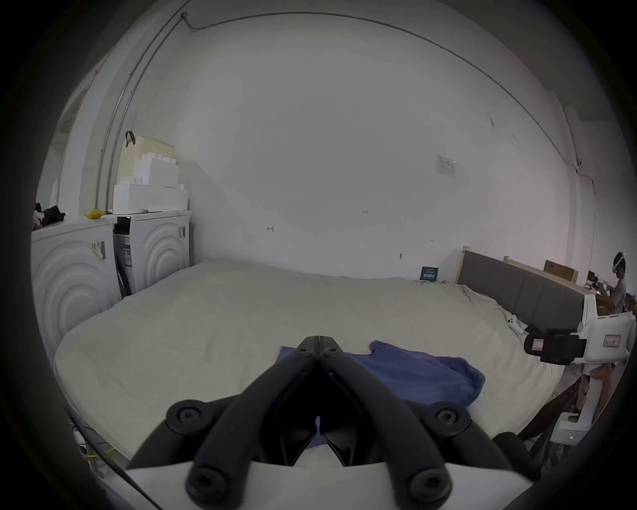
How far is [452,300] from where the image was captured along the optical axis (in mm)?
954

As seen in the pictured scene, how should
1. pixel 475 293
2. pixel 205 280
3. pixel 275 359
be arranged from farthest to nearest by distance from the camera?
pixel 475 293 > pixel 205 280 > pixel 275 359

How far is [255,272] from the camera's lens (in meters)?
1.098

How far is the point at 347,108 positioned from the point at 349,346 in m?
1.498

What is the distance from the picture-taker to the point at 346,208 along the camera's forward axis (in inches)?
50.42

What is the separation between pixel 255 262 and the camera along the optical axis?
1332mm

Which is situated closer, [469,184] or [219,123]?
[219,123]

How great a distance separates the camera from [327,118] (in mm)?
1132

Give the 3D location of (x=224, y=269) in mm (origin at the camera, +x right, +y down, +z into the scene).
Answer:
(-567, 85, 1039)

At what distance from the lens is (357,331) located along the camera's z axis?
632 mm

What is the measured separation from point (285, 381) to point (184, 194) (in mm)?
1478

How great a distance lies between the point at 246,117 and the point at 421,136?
1370 millimetres

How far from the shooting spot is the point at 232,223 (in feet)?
4.167

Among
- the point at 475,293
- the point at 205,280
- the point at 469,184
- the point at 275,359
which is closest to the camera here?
the point at 275,359

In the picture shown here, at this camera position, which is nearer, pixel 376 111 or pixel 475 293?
pixel 475 293

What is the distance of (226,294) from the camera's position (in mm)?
757

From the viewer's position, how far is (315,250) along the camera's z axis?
133.0cm

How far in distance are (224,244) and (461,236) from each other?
6.462 ft

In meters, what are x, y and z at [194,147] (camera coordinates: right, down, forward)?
(-0.994, -0.866, 1.127)

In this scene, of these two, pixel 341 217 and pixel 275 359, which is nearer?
pixel 275 359

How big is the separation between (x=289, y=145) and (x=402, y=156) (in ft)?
2.769

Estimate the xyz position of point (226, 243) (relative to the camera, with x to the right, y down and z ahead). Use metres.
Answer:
(-0.693, -0.090, 1.297)

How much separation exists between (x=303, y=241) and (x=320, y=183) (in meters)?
0.426
